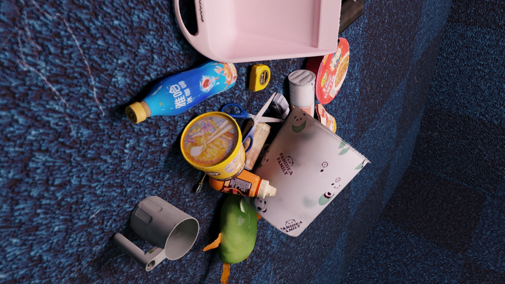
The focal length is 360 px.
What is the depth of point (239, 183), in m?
0.771
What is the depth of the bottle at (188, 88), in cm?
62.0
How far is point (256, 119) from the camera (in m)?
0.807
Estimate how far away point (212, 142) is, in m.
0.668
